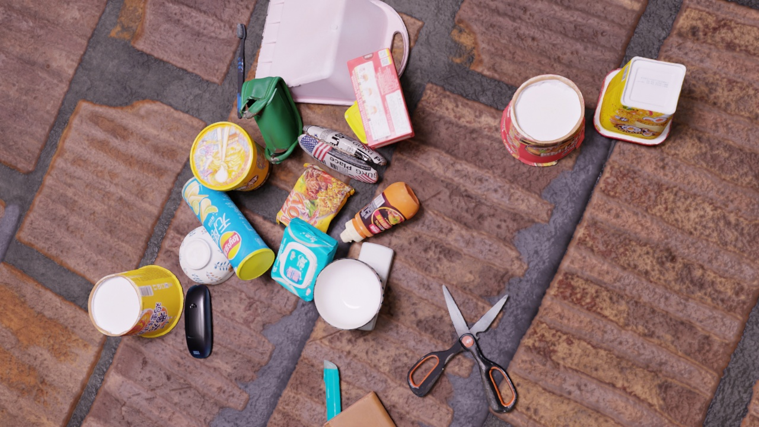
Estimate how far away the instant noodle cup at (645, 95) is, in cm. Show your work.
Endpoints: (649, 58), (627, 141)
Real span ≈ 13.1 cm
Span in the image = √((649 - 627)² + (141 - 58)²) = 86 px
Focal length ≈ 540 px
Depth = focal length · real span / span in the image = 540 · 13.1 / 86 = 82.3 cm
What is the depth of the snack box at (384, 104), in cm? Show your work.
Endpoints: (367, 54), (391, 143)
Real span ≈ 15.2 cm
Span in the image = √((391 - 367)² + (143 - 54)²) = 92 px
Depth = focal length · real span / span in the image = 540 · 15.2 / 92 = 89.2 cm
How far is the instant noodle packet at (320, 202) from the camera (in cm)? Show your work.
Endpoints: (318, 166), (286, 226)
Real span ≈ 12.2 cm
Span in the image = √((318 - 286)² + (226 - 166)²) = 68 px
Depth = focal length · real span / span in the image = 540 · 12.2 / 68 = 96.9 cm
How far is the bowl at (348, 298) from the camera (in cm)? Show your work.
Endpoints: (348, 258), (348, 330)
Real span ≈ 12.0 cm
Span in the image = 330 - 258 = 72 px
Depth = focal length · real span / span in the image = 540 · 12.0 / 72 = 90.0 cm
